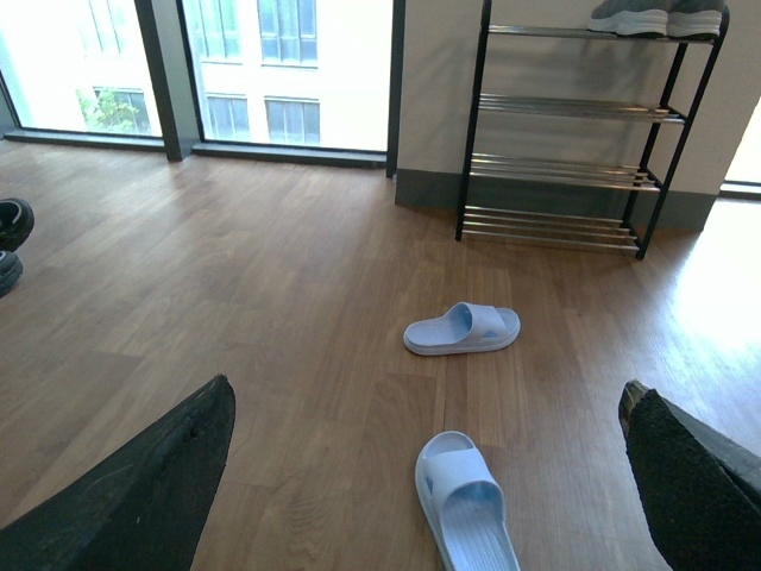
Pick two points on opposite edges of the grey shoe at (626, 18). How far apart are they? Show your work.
Real size ~ 15.9 cm
Opposite edges: (591, 18), (667, 18)
Size in the image = 667 - 591 = 76 px
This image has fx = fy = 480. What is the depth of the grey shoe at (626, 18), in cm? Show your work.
Distance = focal length * real size / size in the image = 480 * 15.9 / 76 = 100.4 cm
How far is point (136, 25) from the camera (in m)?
1.844
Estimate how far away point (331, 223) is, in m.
1.393
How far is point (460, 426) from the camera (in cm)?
75.2
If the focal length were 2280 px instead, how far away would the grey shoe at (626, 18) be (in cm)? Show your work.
Distance = focal length * real size / size in the image = 2280 * 15.9 / 76 = 477.0 cm
